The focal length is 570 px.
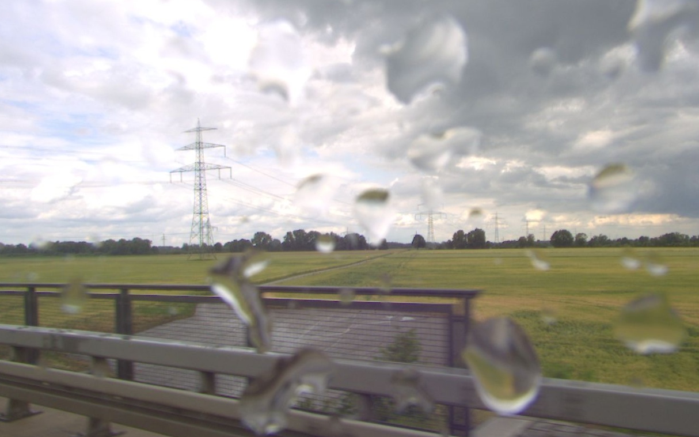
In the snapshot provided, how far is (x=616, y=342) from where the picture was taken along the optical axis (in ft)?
94.6

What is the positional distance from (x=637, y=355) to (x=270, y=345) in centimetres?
2539

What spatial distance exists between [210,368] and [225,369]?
0.93 m

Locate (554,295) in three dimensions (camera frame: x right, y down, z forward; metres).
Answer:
(21.05, 7.52, 56.41)

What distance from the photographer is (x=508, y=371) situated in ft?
72.1

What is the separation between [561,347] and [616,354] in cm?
263

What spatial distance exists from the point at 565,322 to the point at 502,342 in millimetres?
9484

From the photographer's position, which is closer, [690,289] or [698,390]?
[698,390]

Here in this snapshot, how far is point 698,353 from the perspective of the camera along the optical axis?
25.5 m

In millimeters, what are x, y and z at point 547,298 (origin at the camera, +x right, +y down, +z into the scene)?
(19386, 7521, 53922)

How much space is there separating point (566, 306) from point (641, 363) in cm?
2409

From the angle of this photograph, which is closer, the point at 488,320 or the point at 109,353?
the point at 109,353

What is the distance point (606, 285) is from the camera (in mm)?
68624

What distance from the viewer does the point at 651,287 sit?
6338 centimetres

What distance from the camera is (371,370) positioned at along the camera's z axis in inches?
1104

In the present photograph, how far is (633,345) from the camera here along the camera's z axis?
89.2 ft

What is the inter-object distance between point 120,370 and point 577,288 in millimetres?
66227

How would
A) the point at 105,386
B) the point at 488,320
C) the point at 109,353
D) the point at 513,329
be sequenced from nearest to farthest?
the point at 109,353
the point at 105,386
the point at 513,329
the point at 488,320

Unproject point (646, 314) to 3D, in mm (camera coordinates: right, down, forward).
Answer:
(22151, 6807, 40556)

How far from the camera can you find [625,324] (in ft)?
114

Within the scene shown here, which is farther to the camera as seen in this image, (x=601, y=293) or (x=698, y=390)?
(x=601, y=293)

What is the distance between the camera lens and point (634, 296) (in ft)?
173

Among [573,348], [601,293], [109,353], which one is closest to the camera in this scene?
[109,353]
